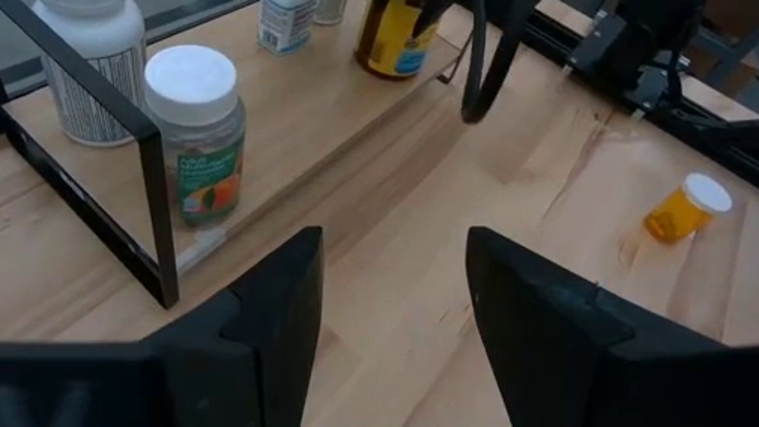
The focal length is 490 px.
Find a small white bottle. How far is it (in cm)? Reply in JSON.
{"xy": [287, 2], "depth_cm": 44.1}
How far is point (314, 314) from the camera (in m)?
0.095
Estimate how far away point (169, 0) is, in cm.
214.9
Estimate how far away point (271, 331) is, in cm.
6.2
